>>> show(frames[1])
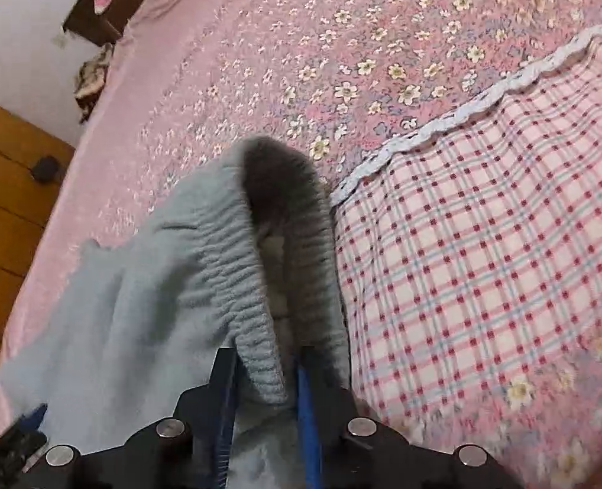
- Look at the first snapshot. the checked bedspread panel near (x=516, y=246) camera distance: 12.3 centimeters.
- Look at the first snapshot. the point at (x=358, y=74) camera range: 22.3 centimeters.
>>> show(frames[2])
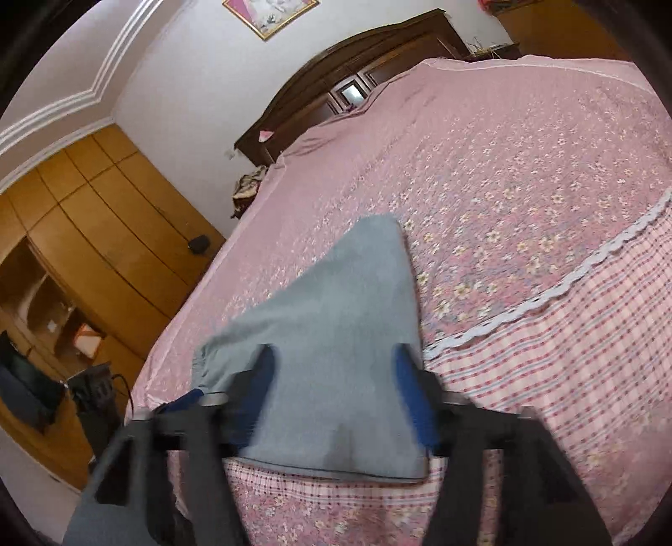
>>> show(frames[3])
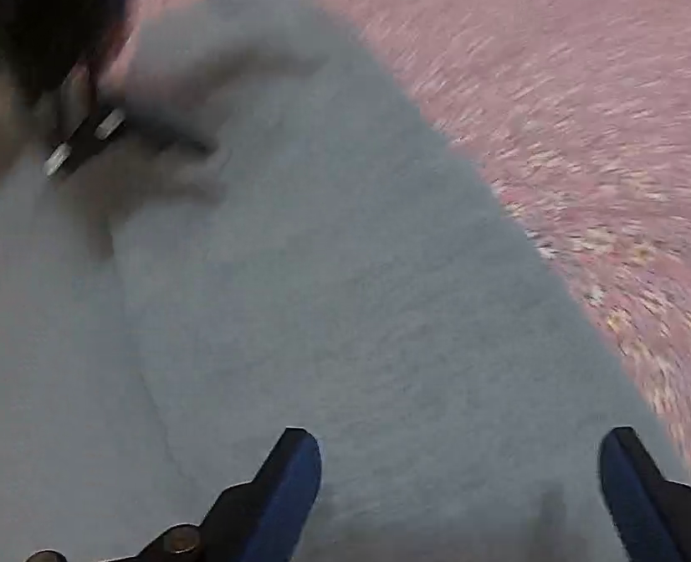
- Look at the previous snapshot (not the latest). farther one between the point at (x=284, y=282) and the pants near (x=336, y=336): The point at (x=284, y=282).
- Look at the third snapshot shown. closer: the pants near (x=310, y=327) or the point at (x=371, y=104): The pants near (x=310, y=327).
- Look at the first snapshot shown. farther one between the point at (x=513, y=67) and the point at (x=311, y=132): The point at (x=311, y=132).
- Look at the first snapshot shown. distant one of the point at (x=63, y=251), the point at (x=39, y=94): The point at (x=39, y=94).
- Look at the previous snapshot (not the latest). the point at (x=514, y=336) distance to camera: 14.7 centimeters.
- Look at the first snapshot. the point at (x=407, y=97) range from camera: 18.9 centimeters.
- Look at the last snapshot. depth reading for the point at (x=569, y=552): 14.9 centimeters.
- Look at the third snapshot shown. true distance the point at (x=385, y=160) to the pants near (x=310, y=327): 9.3 centimeters.
